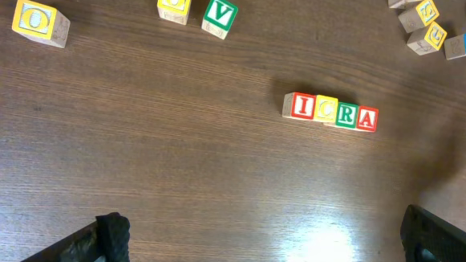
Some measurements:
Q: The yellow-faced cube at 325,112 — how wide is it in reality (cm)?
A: about 2.8 cm
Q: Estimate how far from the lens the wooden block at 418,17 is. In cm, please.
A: about 35.3 cm
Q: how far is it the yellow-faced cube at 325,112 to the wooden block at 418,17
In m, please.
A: about 0.194 m
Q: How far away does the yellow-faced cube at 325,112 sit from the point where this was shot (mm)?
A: about 320 mm
